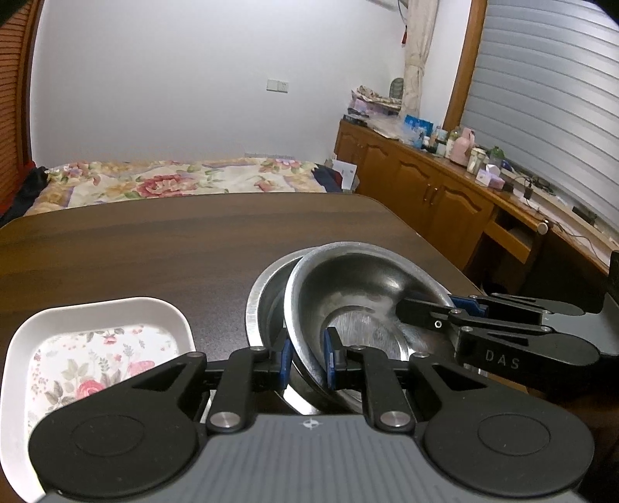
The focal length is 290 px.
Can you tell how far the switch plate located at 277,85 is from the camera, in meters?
1.832 meters
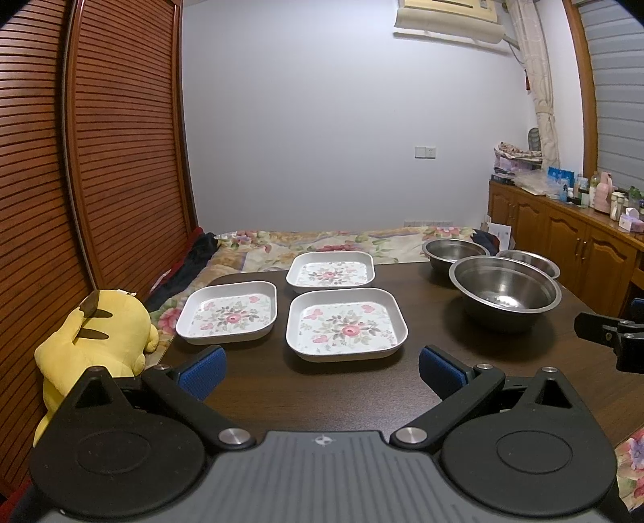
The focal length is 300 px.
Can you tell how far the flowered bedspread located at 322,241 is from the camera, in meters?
1.547 meters
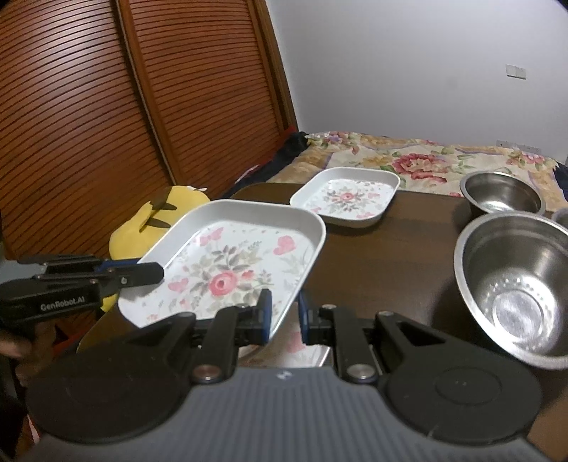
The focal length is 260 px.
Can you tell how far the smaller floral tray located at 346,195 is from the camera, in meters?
0.413 meters
